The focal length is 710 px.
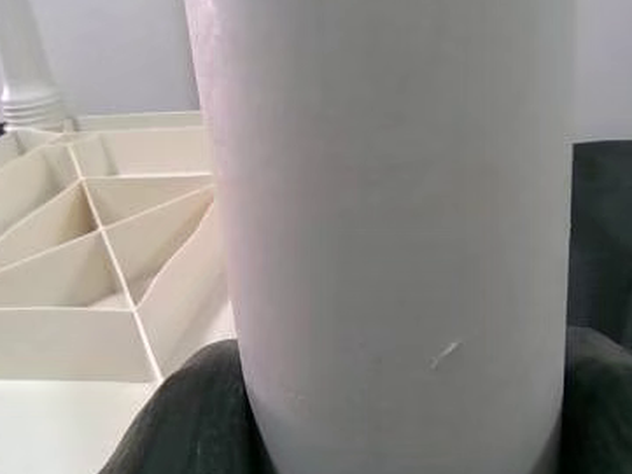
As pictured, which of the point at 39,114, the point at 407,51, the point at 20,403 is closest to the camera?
the point at 407,51

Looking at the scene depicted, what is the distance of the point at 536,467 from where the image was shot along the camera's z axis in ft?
0.225

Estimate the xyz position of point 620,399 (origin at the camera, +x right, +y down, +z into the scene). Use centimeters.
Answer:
(3.0, 1.6, 6.7)

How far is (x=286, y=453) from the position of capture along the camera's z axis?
0.071 metres

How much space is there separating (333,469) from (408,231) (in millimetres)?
25

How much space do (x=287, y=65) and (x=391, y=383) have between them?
0.029 m

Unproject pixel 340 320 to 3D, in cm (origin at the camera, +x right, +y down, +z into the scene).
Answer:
(0.2, 0.8, 6.3)

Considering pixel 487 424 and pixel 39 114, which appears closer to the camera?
pixel 487 424

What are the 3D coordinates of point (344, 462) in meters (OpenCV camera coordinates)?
(0.003, 0.022, 0.067)

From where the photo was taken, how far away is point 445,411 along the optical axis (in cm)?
6.3

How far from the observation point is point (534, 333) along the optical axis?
6.5 cm

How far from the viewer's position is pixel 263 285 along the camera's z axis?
66 mm

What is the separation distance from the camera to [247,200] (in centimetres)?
6.5

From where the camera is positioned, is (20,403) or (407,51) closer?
(407,51)

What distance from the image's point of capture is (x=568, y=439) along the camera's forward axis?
0.072 metres

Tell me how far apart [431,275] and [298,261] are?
12 mm

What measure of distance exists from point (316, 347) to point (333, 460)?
0.012m

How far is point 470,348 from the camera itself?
6.2cm

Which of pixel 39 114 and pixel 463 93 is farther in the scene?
pixel 39 114

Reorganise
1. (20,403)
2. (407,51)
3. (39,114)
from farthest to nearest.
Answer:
(39,114) → (20,403) → (407,51)

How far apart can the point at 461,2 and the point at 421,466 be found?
41 mm

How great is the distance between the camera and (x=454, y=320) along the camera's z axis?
0.061 metres
